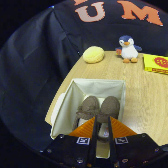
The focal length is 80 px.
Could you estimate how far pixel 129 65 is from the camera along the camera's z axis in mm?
445

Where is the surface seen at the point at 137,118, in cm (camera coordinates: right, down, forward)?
(22.9, 18.1, 24.3)

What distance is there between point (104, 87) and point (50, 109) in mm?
414

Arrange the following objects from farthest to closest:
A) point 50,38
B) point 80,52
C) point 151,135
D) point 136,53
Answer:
point 80,52 → point 50,38 → point 136,53 → point 151,135

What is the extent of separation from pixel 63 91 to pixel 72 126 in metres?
0.297

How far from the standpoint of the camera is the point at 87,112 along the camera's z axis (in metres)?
0.280

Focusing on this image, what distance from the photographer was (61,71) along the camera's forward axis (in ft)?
3.591

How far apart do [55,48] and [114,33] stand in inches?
28.86

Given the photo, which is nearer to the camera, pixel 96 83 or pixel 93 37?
pixel 96 83

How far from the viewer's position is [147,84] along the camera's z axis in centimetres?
31.4

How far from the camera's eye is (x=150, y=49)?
17.35 inches

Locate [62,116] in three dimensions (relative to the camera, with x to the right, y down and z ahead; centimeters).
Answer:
(-8.5, 12.9, 24.7)

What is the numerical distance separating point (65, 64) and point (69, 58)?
114mm

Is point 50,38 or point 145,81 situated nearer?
point 145,81

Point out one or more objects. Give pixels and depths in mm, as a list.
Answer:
- open cream fabric storage box (67, 109): 276 mm
- yellow bun-shaped cushion (93, 54): 523 mm
- yellow book (160, 64): 290 mm
- penguin plush (128, 49): 407 mm

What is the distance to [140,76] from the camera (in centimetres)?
36.2

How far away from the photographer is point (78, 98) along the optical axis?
1.137 feet

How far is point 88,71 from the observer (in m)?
0.563
